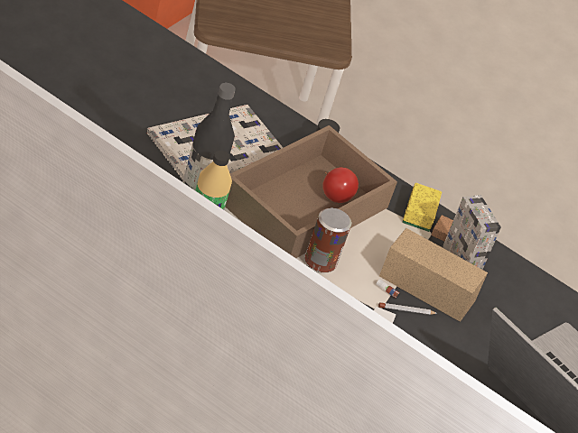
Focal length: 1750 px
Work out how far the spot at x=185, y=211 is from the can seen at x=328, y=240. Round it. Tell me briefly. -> Taking depth into account, the spot at x=185, y=211 and the can seen at x=328, y=240 are 55cm apart.
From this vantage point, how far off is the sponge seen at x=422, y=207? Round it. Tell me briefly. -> The depth of the sponge seen at x=422, y=207 is 360cm.
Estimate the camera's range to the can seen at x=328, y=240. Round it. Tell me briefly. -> The z-distance from the camera to the can seen at x=328, y=240 is 339cm.
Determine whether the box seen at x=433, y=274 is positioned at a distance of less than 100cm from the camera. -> Nope.
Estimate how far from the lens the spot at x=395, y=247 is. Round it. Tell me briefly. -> Seen from the camera, the spot at x=395, y=247 lies at a depth of 343cm.
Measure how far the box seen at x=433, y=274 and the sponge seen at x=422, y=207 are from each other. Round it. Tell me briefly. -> The distance from the box seen at x=433, y=274 to the sponge seen at x=422, y=207 is 23cm.
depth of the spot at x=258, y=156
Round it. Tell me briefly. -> The distance between the lens and the spot at x=258, y=156 is 364cm.
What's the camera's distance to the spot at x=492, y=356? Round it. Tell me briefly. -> The depth of the spot at x=492, y=356 is 332cm.
